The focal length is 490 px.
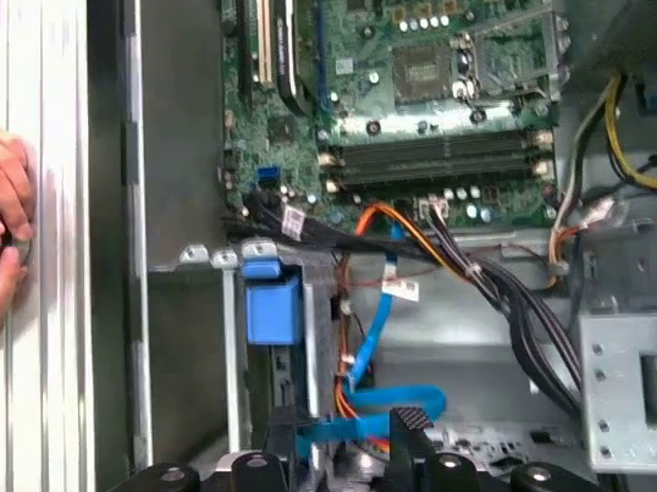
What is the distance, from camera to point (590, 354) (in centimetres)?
19.7

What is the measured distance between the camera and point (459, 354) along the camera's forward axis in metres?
0.366

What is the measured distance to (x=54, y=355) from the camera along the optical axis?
437mm

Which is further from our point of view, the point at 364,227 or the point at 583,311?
the point at 364,227

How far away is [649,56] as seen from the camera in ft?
0.969

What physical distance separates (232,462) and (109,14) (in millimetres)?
226

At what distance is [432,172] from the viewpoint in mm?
343

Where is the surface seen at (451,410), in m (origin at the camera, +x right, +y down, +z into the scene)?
(0.092, 0.124, 0.366)

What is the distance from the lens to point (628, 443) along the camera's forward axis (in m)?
0.193

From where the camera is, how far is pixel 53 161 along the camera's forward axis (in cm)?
44.9

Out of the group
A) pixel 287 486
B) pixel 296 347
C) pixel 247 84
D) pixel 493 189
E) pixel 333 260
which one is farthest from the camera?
pixel 247 84

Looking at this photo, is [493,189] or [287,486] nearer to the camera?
[287,486]

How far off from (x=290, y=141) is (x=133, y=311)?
19.8cm

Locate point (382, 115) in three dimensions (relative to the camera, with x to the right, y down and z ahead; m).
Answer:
(0.041, -0.099, 0.368)

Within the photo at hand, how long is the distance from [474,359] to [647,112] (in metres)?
0.212

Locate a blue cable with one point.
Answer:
(371, 429)

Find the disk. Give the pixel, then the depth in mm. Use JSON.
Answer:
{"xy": [270, 309], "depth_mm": 231}

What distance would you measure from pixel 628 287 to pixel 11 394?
507 mm

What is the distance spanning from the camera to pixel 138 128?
239mm
